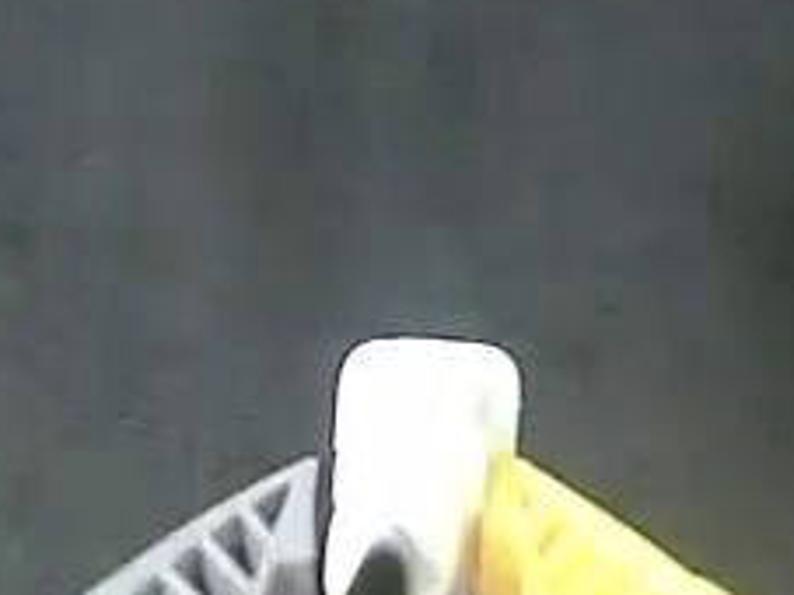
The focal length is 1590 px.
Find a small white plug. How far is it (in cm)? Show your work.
Location: (417, 421)
Endpoints: (331, 478), (484, 495)
Span in pixels = √((484 − 331)² + (495 − 478)²) = 154 px
Actual span ≈ 1.3 cm
Distance = focal length × actual span ÷ span in pixels = 1590 × 1.3 ÷ 154 = 13.4 cm
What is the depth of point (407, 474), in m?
0.128
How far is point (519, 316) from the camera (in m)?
0.211
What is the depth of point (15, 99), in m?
0.221
